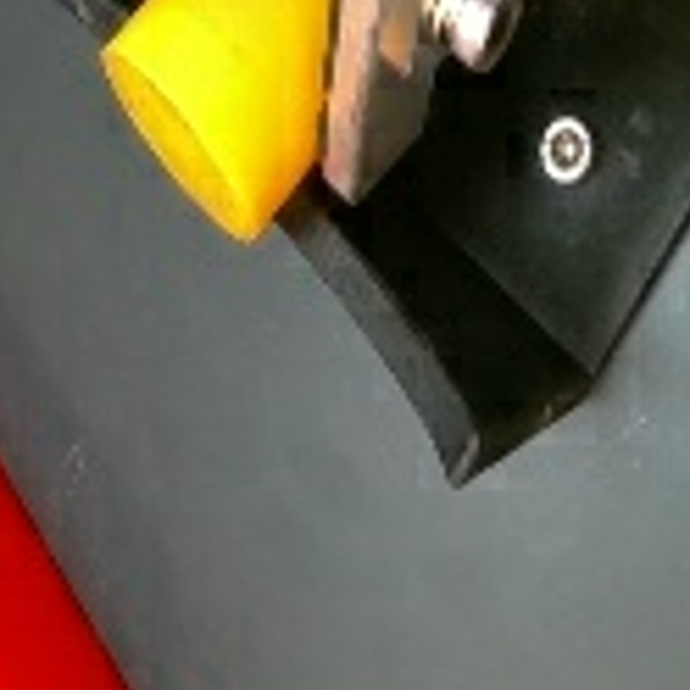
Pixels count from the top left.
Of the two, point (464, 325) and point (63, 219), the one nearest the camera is point (464, 325).
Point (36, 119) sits 9.8 in from the camera.
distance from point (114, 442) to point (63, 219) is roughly 2.0 in
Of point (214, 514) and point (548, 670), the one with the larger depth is point (214, 514).
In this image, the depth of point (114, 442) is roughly 9.5 in.
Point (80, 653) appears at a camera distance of 9.4 in.
